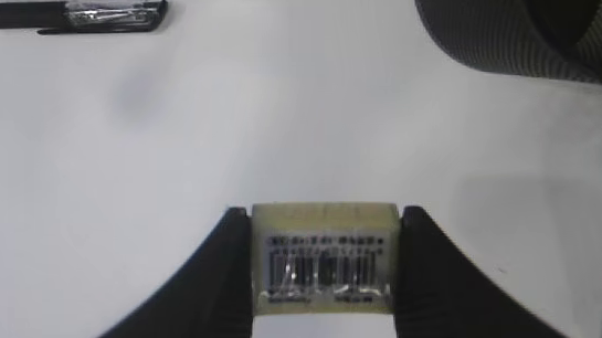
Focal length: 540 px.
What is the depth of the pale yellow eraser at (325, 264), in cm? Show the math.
Physical size: about 2.3 cm
Opposite edges: (325, 202), (326, 312)
Size in pixels = sqrt((326 - 325)^2 + (312 - 202)^2) = 110 px
Distance = focal length * physical size / size in pixels = 540 * 2.3 / 110 = 11.3 cm
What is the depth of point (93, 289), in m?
0.237
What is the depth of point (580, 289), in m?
0.251
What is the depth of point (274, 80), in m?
0.232
